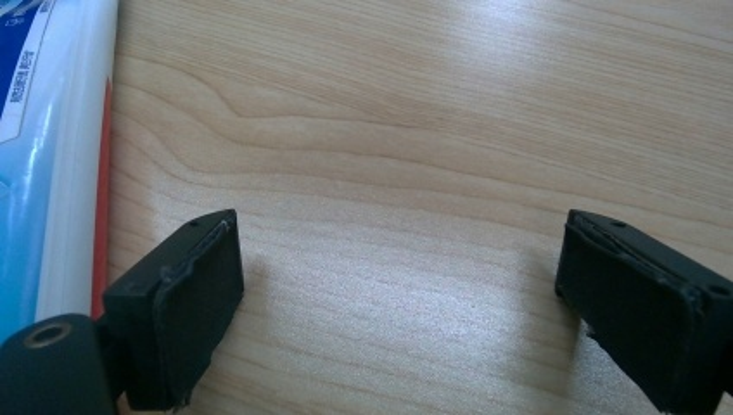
Q1. What's the camera's distance to point (90, 277), in millimetres?
A1. 92 millimetres.

Q2. What depth would a depth sensor at the camera report for point (541, 142), in millimetres?
A2. 125 millimetres.

Q3. Could you estimate how far point (175, 175) is from the camera, in millimetres?
A3. 120 millimetres.

Q4. Which is the closer of the two, point (474, 104) or point (469, 370)?
A4. Point (469, 370).

